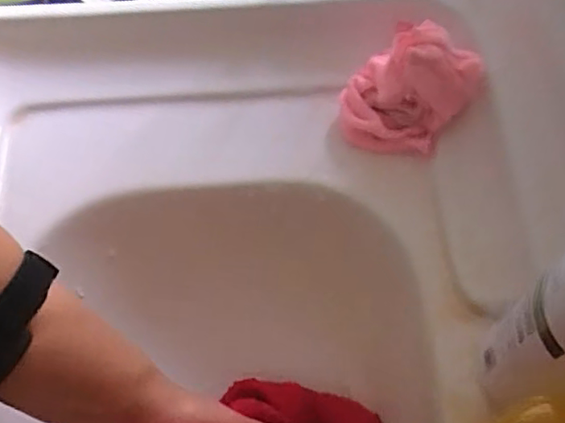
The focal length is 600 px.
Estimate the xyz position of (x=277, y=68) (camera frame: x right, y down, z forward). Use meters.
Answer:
(-0.004, -0.111, 0.466)

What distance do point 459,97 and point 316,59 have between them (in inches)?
4.45

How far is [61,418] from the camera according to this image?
0.327 m

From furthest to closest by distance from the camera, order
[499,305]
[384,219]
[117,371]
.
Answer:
1. [384,219]
2. [499,305]
3. [117,371]

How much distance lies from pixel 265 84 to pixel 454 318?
0.224 metres

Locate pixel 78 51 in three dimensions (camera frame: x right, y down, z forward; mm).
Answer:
(-154, -121, 453)

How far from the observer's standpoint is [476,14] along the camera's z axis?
1.451 feet

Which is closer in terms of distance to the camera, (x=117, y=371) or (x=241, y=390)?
(x=117, y=371)

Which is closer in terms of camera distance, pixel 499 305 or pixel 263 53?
pixel 499 305

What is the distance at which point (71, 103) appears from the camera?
0.460 meters

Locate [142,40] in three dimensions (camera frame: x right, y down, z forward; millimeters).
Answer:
(-106, -130, 456)

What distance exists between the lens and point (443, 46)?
16.23 inches

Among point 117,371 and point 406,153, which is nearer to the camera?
point 117,371

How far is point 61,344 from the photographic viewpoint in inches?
12.00

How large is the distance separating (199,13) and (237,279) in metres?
0.205

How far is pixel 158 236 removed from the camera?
0.458 metres

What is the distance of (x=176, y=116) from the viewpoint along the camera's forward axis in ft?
1.535

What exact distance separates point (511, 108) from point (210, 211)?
22.8 cm

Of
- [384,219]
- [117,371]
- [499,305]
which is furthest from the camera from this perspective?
[384,219]

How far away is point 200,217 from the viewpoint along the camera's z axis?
0.454 metres

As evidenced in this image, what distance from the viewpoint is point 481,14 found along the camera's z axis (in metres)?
0.439

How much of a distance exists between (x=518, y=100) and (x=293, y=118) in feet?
0.535

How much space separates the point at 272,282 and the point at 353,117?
14.2 cm
